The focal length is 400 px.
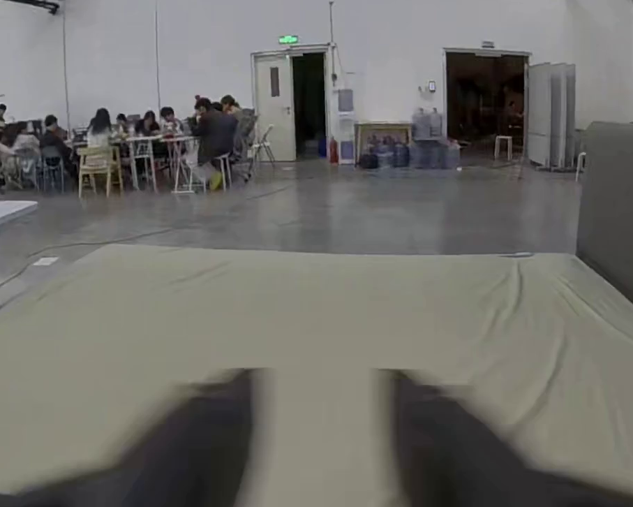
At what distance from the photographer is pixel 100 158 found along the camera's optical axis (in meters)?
4.849

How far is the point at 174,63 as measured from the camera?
668.3 cm

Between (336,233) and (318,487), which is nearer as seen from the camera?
(318,487)

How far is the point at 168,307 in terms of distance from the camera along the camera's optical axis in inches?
43.71

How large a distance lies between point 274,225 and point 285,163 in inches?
148.41

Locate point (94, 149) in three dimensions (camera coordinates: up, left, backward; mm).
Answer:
(1334, 3049, -4747)

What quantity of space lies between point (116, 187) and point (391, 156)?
4.407m

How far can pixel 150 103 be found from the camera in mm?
7011

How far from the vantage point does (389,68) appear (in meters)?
6.345

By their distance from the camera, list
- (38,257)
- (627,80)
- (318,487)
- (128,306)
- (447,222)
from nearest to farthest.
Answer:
1. (318,487)
2. (128,306)
3. (38,257)
4. (447,222)
5. (627,80)

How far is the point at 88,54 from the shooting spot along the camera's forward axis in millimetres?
6746

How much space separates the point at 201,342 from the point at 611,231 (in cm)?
126.1

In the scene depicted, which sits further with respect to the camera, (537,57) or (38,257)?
(537,57)

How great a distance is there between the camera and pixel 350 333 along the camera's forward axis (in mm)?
976

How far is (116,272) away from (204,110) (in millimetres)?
3993

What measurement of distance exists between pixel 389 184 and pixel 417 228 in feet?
6.553

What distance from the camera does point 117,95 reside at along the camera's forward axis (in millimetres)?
7011

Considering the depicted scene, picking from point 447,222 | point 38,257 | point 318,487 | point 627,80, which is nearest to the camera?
point 318,487

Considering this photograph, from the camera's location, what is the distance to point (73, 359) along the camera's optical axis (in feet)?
2.769

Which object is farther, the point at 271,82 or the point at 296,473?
the point at 271,82

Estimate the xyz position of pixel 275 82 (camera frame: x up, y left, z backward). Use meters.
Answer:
(3.072, 0.760, -6.692)

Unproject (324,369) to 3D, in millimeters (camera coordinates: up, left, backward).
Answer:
(-253, -18, -841)

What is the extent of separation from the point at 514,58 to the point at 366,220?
16.936 ft
